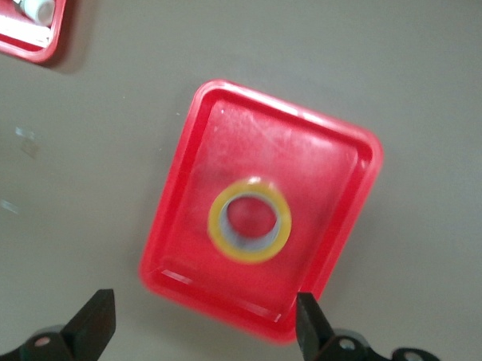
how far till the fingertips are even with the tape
29.0 cm

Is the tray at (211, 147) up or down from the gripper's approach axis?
up

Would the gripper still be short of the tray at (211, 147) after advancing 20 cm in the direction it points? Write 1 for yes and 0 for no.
1

